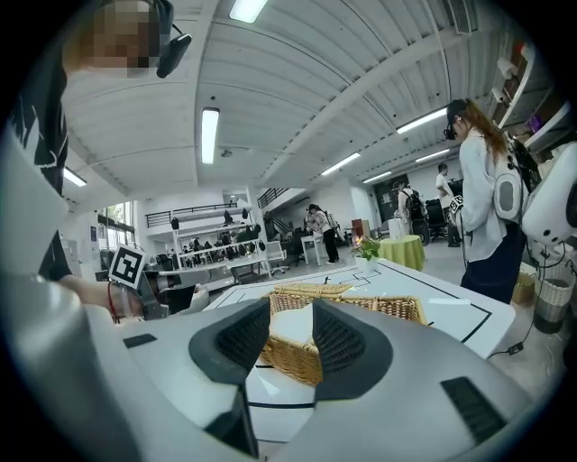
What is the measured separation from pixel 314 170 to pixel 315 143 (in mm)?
1585

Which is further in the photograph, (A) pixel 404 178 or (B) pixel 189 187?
(A) pixel 404 178

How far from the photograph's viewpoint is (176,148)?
72.46 inches

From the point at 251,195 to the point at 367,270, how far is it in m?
3.962

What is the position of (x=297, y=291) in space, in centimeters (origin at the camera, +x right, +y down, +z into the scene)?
(1.5, 14.1, 30.9)

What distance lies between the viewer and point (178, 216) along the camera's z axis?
2.545 metres

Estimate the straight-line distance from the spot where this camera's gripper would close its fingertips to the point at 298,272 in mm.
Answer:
3510

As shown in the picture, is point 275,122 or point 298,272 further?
point 298,272

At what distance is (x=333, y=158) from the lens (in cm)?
372.8

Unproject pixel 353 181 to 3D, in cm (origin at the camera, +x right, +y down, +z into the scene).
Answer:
(245.4, -196.8, 484.6)

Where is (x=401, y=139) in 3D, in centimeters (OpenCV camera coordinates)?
(304.1, -255.3, 267.3)

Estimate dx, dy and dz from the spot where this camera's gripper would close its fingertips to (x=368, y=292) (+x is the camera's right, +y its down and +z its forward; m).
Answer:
(0.247, 0.135, 0.262)

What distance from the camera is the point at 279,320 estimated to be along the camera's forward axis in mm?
219

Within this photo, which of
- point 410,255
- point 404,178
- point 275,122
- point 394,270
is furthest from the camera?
point 404,178

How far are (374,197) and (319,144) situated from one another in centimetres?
352.7

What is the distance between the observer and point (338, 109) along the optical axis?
5.468ft

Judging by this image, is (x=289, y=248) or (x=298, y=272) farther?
(x=289, y=248)

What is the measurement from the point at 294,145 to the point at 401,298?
3.185 m

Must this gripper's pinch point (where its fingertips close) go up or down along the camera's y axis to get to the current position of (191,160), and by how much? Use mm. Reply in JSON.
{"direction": "up", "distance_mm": 1458}

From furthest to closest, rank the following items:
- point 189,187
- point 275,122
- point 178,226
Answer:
point 189,187 > point 178,226 > point 275,122

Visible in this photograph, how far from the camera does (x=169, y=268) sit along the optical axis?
102.18 inches

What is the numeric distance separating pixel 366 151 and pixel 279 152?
254.7 cm

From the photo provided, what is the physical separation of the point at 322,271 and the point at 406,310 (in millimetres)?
3139

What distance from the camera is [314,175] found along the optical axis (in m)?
4.838

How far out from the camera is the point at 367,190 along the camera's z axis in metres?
5.103

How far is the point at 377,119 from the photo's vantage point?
2088mm

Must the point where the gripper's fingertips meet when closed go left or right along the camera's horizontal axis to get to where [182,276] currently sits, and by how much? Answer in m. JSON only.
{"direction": "left", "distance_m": 0.204}
